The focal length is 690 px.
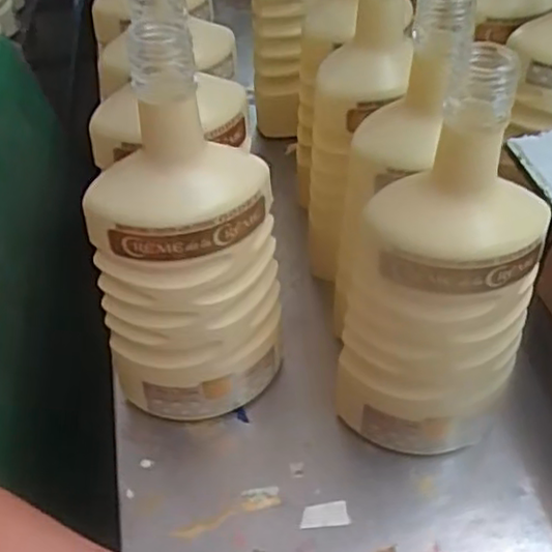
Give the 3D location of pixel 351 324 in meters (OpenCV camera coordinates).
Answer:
(0.045, 0.028, 0.406)

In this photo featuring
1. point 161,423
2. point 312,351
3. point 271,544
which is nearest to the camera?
point 271,544

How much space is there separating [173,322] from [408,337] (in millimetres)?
134

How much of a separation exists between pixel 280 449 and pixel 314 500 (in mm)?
41

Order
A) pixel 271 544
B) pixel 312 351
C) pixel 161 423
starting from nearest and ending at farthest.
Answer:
pixel 271 544 → pixel 161 423 → pixel 312 351

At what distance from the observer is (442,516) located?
41.9cm

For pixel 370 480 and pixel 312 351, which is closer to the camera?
pixel 370 480

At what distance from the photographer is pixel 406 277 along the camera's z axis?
0.351 m

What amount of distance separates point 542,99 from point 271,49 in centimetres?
25.0

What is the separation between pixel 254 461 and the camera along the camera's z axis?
0.450 m

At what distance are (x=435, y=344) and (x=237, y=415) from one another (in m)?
0.156

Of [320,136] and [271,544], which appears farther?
[320,136]

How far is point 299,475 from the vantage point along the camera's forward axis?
440 millimetres

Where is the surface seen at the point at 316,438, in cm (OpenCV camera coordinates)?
(2.7, 10.7, 46.2)

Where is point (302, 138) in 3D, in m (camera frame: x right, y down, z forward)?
(0.023, -0.117, 0.581)

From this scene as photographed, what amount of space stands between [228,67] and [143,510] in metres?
0.299

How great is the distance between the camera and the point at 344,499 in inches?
16.85

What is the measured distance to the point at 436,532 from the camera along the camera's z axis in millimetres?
411

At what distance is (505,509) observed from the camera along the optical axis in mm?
420

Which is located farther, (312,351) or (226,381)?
(312,351)

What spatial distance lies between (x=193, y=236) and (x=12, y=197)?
0.441 metres

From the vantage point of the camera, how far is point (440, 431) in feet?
1.395

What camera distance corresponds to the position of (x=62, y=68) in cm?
138.9
